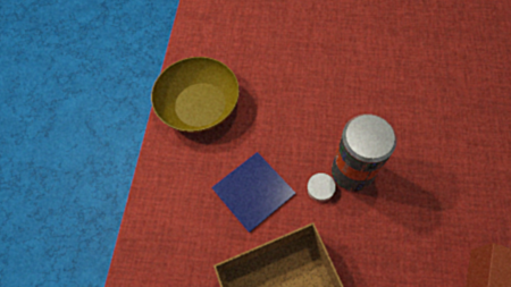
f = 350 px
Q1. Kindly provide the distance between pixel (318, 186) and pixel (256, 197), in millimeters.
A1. 93 millimetres

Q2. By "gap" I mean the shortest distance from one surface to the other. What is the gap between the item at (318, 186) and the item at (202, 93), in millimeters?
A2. 156 millimetres

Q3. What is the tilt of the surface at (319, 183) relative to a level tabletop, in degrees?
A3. 0°

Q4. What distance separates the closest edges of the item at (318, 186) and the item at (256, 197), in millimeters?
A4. 19 millimetres

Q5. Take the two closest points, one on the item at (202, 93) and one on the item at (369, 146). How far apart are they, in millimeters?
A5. 169 millimetres

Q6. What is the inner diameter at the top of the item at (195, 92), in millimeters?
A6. 133 millimetres

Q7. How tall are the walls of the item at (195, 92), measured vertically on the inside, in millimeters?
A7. 36 millimetres

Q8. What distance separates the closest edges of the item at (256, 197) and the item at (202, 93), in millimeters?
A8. 67 millimetres

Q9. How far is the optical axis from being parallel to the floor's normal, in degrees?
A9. 26°

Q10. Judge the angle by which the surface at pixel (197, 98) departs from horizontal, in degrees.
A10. 0°

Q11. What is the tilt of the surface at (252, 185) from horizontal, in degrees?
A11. 0°

